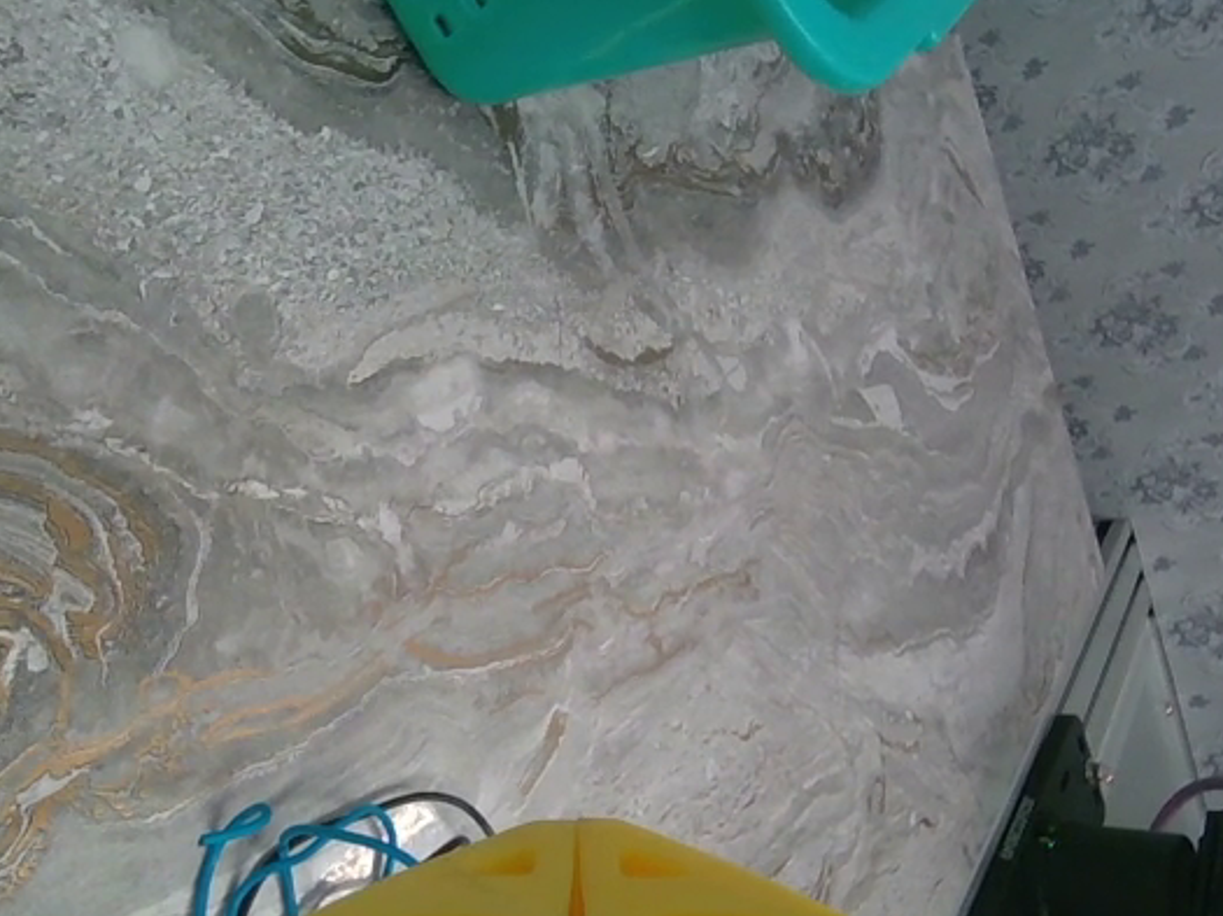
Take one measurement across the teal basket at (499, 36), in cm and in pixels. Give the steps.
Real size ~ 12.2 cm
Opposite edges: (406, 34), (946, 34)
Apparent size = 946 - 406 = 540 px
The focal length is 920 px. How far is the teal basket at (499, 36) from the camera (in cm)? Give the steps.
Distance = focal length * real size / apparent size = 920 * 12.2 / 540 = 20.8 cm
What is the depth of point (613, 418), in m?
0.265
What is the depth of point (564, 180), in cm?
26.1
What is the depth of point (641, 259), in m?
0.282
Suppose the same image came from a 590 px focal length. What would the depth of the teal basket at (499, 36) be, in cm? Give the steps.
Distance = focal length * real size / apparent size = 590 * 12.2 / 540 = 13.3 cm
